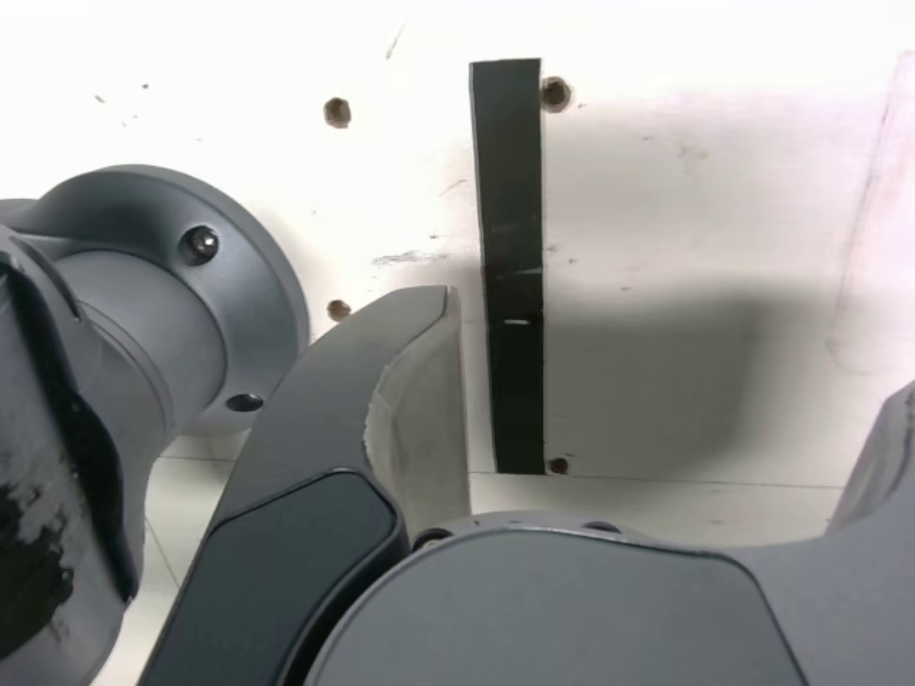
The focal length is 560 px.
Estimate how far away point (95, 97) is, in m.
0.174
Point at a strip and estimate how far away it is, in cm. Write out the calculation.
Pixel: (512, 259)
Opposite edges: (483, 267), (543, 266)
Span in pixels = √((543 − 483)² + (267 − 266)²) = 60 px
Physical span ≈ 1.9 cm
Distance = focal length × physical span / span in pixels = 560 × 1.9 / 60 = 17.7 cm
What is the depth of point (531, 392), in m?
0.206
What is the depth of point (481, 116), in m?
0.162
